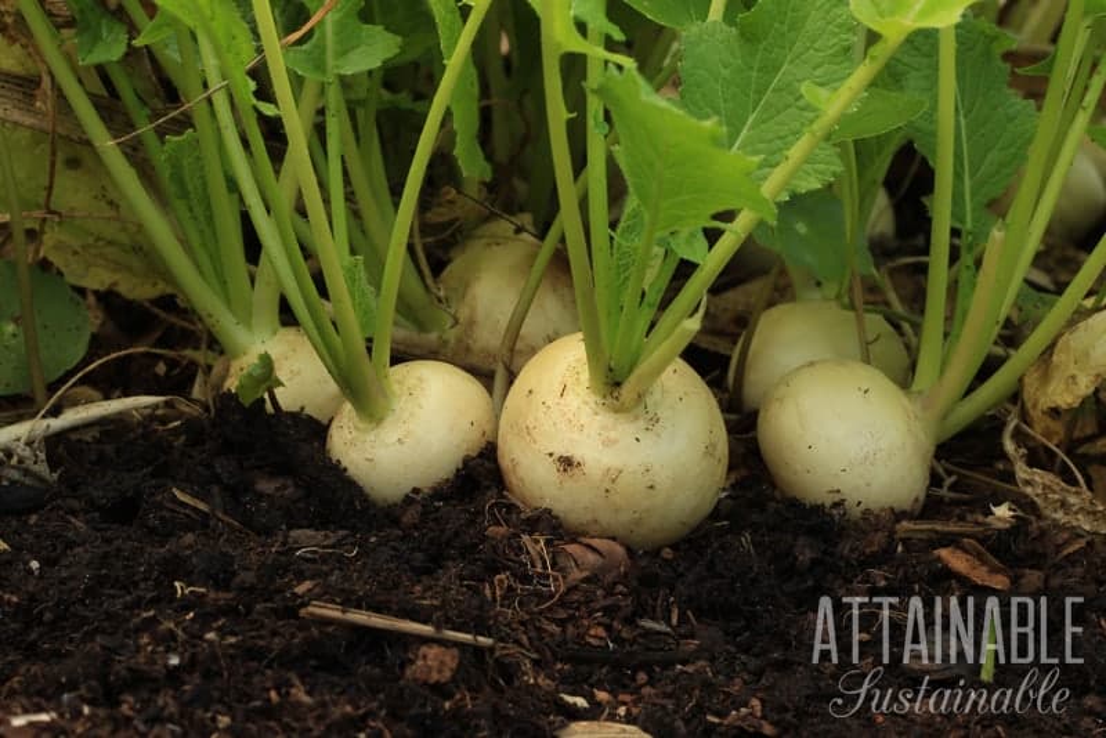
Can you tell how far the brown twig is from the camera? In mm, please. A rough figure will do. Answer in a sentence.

In this image, the depth of the brown twig is roughly 585mm.

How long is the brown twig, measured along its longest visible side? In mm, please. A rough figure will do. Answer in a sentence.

The longest side of the brown twig is approximately 58mm.

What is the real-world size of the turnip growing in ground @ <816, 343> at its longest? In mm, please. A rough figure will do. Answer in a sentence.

Along its longest axis, the turnip growing in ground @ <816, 343> measures 60mm.

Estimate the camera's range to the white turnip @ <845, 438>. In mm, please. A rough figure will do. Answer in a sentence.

The white turnip @ <845, 438> sits 679mm from the camera.

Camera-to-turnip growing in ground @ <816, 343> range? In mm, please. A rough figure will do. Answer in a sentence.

Seen from the camera, the turnip growing in ground @ <816, 343> lies at a depth of 742mm.

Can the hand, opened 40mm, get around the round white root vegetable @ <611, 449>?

no

